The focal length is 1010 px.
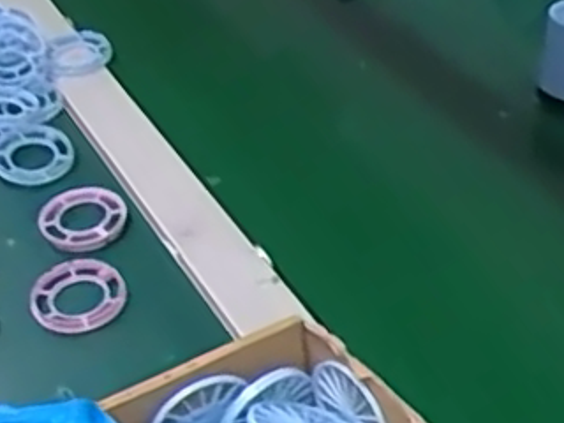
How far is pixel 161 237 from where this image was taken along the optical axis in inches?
22.78

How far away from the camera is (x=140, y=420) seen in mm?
407

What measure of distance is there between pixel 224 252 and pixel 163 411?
0.18m

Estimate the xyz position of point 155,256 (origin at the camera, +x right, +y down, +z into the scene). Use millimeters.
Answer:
(-72, 26, 574)

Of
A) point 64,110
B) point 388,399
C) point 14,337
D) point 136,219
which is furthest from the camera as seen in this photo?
point 64,110

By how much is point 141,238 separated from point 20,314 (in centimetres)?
8.3

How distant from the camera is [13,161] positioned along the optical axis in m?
0.63

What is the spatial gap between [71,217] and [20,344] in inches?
3.44

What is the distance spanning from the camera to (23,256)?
57.3 cm

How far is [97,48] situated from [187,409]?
14.55 inches

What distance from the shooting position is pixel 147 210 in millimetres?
583

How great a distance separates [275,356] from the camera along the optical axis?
429 mm

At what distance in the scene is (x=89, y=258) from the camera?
1.852 feet

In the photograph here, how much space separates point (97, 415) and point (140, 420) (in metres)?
0.06

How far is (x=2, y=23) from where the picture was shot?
2.312 ft

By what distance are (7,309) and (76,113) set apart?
6.51 inches

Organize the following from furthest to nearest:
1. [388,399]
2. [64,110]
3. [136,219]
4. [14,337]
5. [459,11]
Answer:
[459,11]
[64,110]
[136,219]
[14,337]
[388,399]

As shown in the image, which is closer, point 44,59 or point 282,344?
point 282,344

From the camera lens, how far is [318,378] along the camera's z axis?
0.43m

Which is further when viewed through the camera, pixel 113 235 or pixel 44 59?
pixel 44 59

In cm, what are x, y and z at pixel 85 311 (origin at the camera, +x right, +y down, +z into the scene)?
(-10.7, 5.4, 54.8)

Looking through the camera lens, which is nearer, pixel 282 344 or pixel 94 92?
pixel 282 344

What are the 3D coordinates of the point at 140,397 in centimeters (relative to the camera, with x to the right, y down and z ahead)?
(-5.7, 7.4, 40.1)
